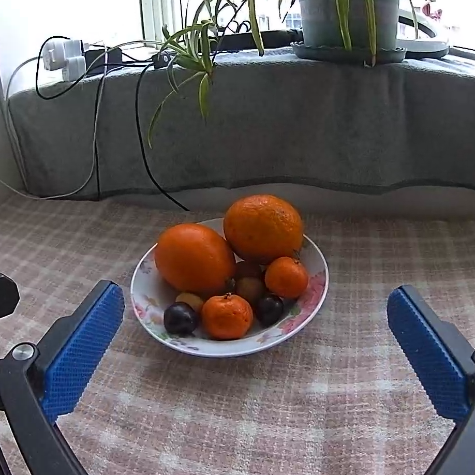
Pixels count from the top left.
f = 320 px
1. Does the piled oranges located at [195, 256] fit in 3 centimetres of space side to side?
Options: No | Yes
No
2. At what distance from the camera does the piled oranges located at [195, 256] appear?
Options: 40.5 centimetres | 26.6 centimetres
26.6 centimetres
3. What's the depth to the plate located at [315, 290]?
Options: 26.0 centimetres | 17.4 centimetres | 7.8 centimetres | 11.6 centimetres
26.0 centimetres
